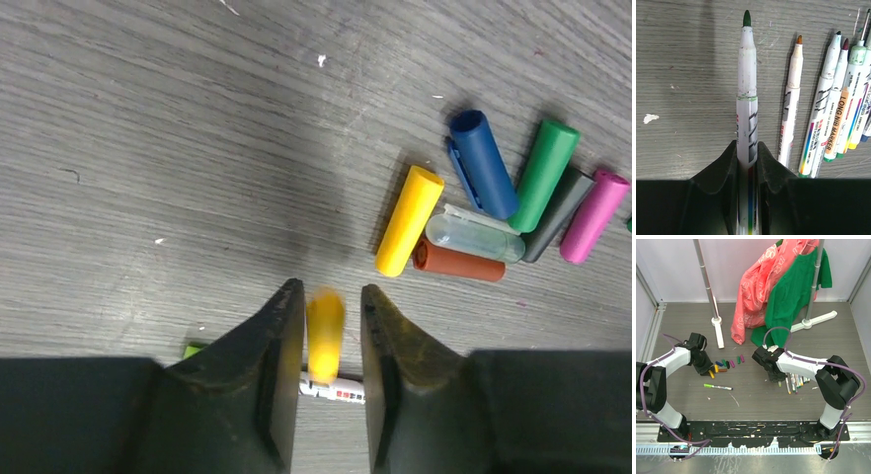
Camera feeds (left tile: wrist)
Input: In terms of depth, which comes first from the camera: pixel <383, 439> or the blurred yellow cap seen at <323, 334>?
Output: pixel <383, 439>
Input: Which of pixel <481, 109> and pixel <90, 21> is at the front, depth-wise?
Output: pixel <90, 21>
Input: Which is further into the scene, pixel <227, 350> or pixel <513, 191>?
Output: pixel <513, 191>
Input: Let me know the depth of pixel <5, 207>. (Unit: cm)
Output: around 11.7cm
